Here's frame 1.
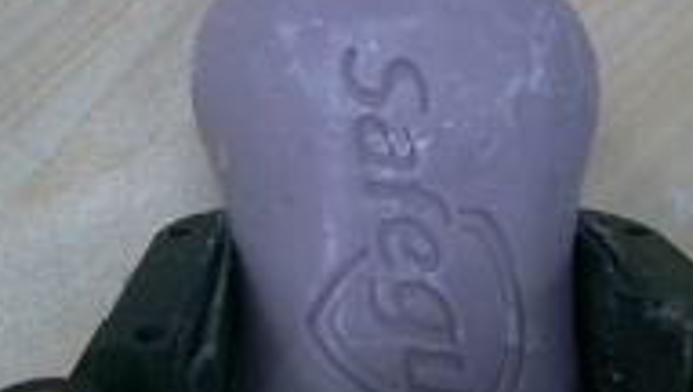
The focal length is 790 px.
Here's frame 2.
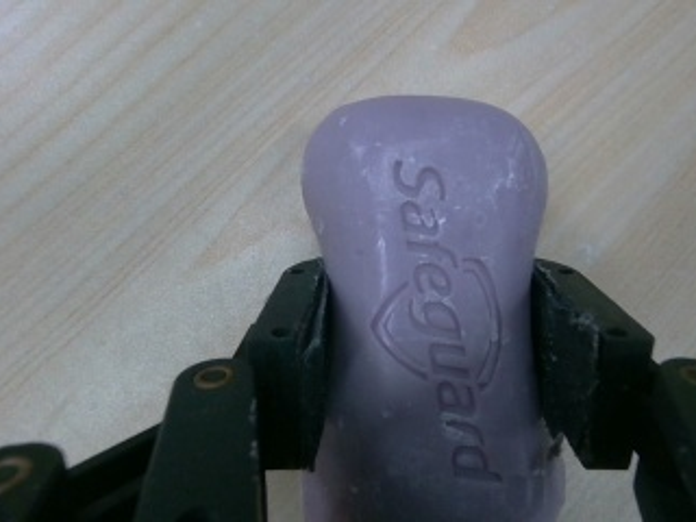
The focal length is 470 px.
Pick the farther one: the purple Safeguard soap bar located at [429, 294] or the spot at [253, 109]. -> The spot at [253, 109]
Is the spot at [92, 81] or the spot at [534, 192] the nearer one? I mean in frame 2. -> The spot at [534, 192]
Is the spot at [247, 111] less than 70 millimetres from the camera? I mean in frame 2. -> No
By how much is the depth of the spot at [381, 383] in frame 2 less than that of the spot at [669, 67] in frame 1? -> 55 millimetres
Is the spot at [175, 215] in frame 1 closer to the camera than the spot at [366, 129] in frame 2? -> No
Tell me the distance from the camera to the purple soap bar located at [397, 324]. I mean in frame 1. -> 77 millimetres
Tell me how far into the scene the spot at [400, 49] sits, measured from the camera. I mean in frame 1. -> 81 millimetres
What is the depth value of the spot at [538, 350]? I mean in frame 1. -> 80 millimetres
